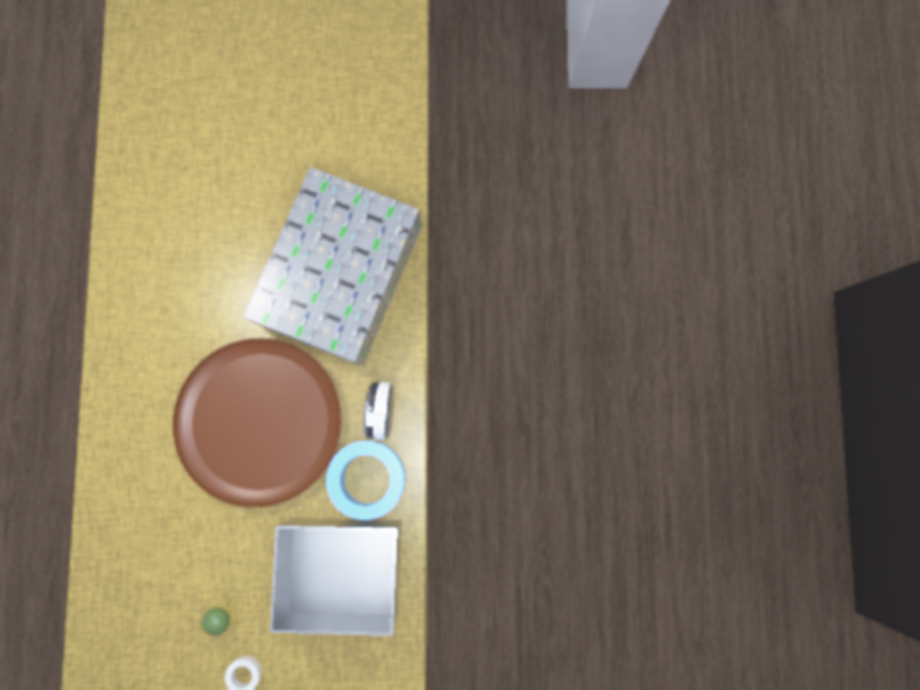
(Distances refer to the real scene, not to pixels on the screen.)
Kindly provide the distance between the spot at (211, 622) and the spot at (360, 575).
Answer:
0.221 m
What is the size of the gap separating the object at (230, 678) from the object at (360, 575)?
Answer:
0.080 m
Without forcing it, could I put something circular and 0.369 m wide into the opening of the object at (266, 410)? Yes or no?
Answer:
no
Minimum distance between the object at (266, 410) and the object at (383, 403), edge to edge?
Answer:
0.040 m
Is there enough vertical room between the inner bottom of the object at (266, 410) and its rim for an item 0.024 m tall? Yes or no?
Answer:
no
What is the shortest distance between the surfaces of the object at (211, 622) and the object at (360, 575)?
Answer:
0.081 m
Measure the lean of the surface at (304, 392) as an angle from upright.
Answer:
90°
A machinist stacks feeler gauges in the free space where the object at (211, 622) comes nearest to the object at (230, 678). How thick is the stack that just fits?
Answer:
0.045 m
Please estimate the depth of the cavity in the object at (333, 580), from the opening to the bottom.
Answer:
0.097 m
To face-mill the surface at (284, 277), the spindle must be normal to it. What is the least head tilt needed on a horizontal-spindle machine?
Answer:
90°
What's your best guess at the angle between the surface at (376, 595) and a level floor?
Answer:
0°
